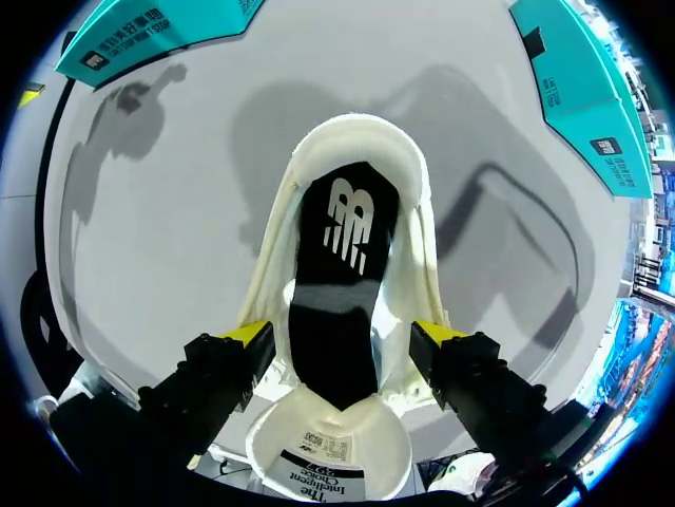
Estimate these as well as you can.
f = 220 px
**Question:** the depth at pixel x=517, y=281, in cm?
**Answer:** Around 20.3 cm

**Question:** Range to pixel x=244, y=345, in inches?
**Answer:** Around 3.0 in

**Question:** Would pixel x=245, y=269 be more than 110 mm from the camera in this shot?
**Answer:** Yes

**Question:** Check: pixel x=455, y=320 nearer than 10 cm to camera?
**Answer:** No

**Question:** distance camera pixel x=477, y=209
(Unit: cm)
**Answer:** Around 18.9 cm

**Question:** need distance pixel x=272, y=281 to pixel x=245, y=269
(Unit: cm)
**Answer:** Around 9.7 cm

